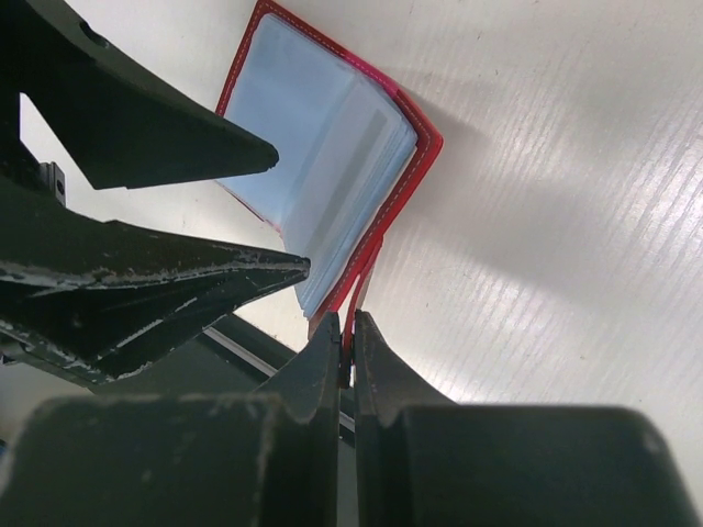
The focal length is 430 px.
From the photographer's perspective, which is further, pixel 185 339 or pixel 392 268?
pixel 392 268

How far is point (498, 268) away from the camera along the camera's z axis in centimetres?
19.8

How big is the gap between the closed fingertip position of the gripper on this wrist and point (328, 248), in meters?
0.041

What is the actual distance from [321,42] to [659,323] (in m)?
0.196

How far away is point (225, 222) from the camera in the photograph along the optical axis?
270 mm

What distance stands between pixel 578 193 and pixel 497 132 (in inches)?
1.66

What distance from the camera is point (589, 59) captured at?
162 millimetres

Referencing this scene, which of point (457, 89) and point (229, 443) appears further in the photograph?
point (457, 89)

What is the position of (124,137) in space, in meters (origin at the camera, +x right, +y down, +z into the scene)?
(-0.085, -0.049, 0.158)

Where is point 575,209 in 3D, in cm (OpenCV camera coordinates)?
(9.2, -2.5, 17.6)

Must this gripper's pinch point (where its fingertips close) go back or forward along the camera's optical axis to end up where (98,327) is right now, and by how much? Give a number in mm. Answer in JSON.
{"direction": "back", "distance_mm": 19}

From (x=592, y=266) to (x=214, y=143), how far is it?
16.4 centimetres

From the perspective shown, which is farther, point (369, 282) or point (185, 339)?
point (369, 282)

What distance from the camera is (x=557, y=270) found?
186 mm

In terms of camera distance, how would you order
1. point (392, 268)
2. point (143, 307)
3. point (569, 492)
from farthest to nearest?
point (392, 268), point (143, 307), point (569, 492)

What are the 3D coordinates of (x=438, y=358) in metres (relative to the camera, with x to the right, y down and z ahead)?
(0.045, 0.047, 0.224)

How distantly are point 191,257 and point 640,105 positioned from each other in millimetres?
168

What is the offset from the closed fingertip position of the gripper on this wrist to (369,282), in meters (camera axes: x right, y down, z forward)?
(0.010, -0.010, 0.081)

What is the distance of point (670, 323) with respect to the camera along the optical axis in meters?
0.171

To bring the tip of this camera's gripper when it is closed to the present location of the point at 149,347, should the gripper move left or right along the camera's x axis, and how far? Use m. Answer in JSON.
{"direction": "left", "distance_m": 0.069}

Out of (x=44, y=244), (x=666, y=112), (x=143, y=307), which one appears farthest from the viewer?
(x=666, y=112)

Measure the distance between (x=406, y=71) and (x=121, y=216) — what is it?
0.788 ft

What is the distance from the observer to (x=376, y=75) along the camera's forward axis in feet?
0.649

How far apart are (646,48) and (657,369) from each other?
12.5cm

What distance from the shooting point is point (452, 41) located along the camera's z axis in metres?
0.183

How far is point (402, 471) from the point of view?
34 millimetres

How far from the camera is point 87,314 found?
128 mm
